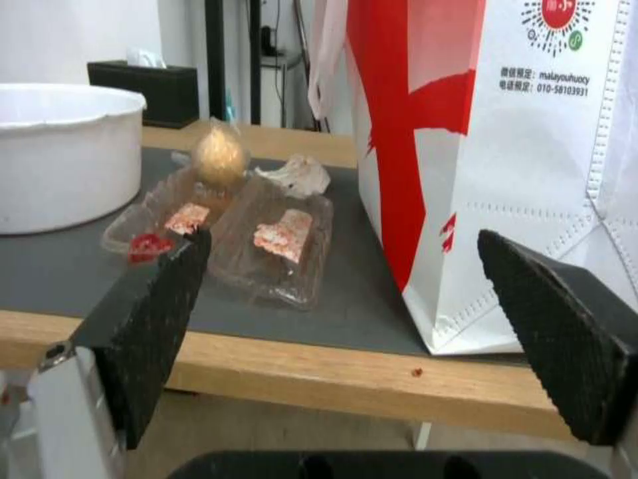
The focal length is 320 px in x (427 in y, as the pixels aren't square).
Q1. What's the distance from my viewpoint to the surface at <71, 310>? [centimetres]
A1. I'd say 27 cm.

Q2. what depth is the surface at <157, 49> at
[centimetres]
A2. 82 cm from the camera.

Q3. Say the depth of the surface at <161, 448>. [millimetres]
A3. Around 1108 mm.

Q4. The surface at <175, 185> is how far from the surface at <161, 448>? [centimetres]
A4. About 96 cm.

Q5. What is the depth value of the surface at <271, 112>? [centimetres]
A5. About 193 cm.

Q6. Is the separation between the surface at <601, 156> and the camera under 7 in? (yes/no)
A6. No.

